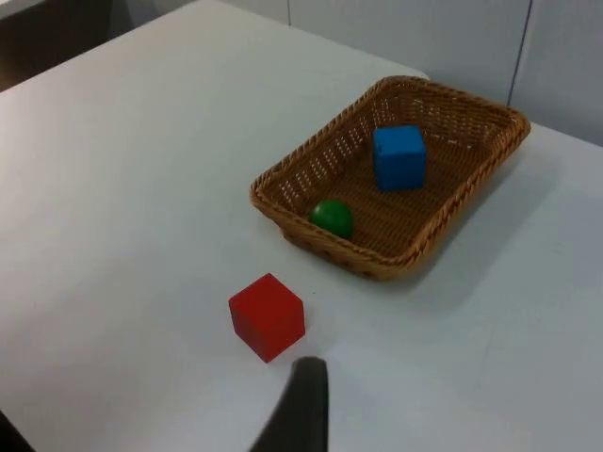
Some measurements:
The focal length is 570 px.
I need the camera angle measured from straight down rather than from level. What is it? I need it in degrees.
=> 46
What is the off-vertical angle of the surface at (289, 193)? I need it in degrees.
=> 17
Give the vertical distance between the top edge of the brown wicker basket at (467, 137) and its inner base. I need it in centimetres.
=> 5.3
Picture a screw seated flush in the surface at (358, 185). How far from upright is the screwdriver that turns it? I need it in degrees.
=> 1
